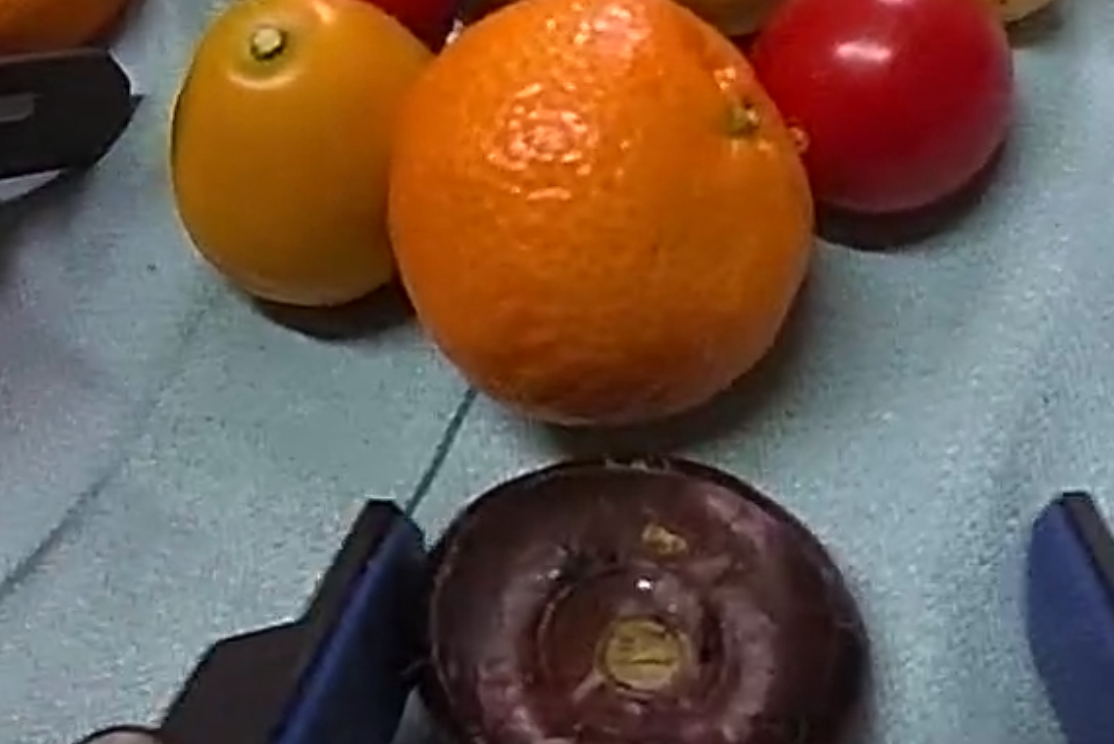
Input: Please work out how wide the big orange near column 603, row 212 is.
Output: 42 mm
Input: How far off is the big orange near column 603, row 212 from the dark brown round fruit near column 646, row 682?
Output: 43 mm
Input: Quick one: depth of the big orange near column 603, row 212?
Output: 112 mm
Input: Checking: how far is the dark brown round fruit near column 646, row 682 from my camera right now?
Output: 102 mm
